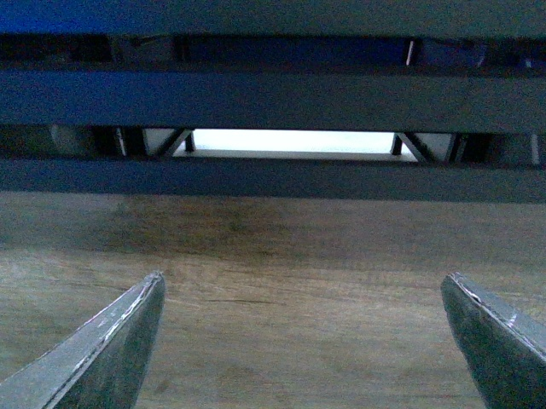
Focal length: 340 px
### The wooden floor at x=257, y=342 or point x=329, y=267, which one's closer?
Point x=329, y=267

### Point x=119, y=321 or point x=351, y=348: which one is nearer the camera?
Point x=119, y=321

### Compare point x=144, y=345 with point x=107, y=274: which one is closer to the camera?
Point x=144, y=345

